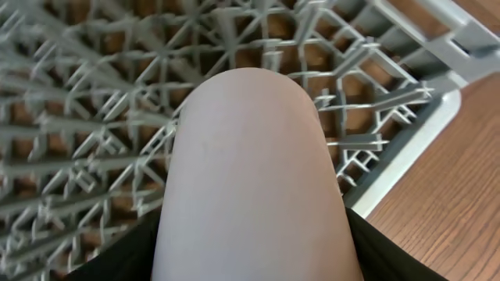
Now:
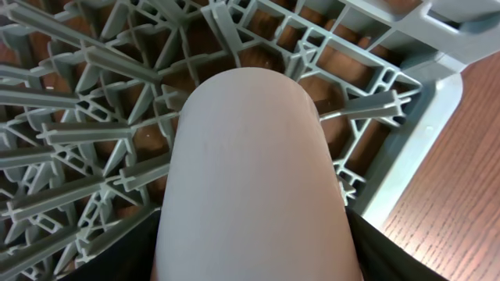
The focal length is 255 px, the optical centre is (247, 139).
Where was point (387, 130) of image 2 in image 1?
[399, 127]
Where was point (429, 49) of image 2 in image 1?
[445, 67]
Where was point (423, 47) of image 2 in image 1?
[441, 65]
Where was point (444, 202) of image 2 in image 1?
[432, 191]
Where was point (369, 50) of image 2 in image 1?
[399, 63]
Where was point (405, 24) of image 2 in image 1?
[432, 46]
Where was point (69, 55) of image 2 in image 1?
[170, 17]
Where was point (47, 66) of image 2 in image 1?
[150, 21]
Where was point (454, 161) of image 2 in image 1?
[444, 161]
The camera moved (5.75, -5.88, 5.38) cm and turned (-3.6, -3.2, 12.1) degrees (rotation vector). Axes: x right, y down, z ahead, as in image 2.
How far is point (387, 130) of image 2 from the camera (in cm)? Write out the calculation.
Same point in image 1: (399, 127)
Lens distortion: small
Corrected for the turn = (399, 127) rotated by (3.6, 3.2, -12.1) degrees = (412, 76)
Disparity in y = 76 - 130 = -54 px
Pixels from centre = 76 - 139 = -63 px
Depth = (focal length * move down - pixels from centre * move ahead) / disparity = (255 * (-5.88) - (-63) * 5.38) / (-54) = (-1499.4 - (-338.94)) / (-54) = -1160.46 / (-54) = 21.5 cm
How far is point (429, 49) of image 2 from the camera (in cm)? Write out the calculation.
Same point in image 1: (445, 67)
Lens distortion: small
Corrected for the turn = (445, 67) rotated by (3.6, 3.2, -12.1) degrees = (451, 1)
Disparity in y = 1 - 49 = -48 px
Pixels from centre = 1 - 139 = -138 px
Depth = (focal length * move down - pixels from centre * move ahead) / disparity = (255 * (-5.88) - (-138) * 5.38) / (-48) = (-1499.4 - (-742.44)) / (-48) = -756.96 / (-48) = 15.8 cm
